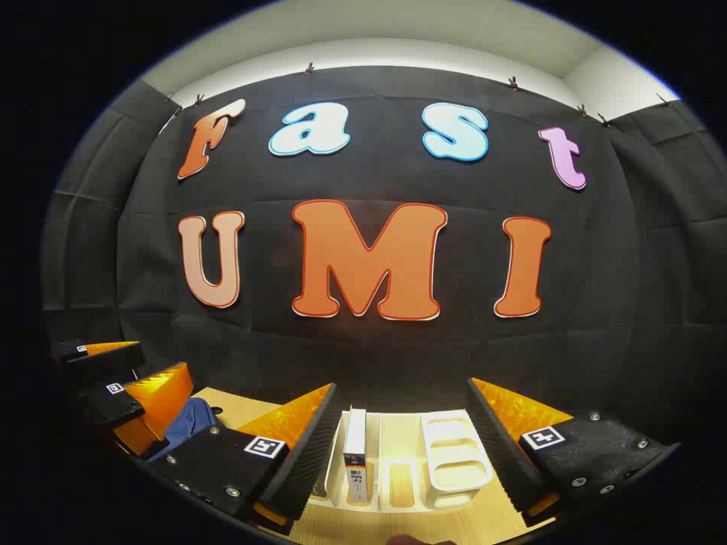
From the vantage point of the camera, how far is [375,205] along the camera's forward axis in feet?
1.745

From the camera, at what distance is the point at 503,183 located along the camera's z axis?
50.1cm

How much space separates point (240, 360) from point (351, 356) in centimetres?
36.4

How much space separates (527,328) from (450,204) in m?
0.416

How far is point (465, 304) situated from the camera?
53.2 centimetres

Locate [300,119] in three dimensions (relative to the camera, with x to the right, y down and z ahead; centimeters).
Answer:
(-19.8, -49.4, 55.1)

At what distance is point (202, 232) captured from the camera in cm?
58.9

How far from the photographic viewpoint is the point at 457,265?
20.58 inches

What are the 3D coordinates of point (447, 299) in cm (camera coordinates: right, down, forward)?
(19.3, 7.0, 53.4)

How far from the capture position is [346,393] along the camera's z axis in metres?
0.621

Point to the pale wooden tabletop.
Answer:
(391, 526)

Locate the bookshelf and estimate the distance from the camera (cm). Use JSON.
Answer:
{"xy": [453, 458], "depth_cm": 26.9}

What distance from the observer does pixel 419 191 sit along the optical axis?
523 millimetres

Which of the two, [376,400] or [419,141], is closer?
[419,141]

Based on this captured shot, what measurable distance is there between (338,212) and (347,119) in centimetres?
31.1

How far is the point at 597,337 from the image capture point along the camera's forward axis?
484 millimetres

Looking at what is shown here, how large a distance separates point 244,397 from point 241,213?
0.663 meters
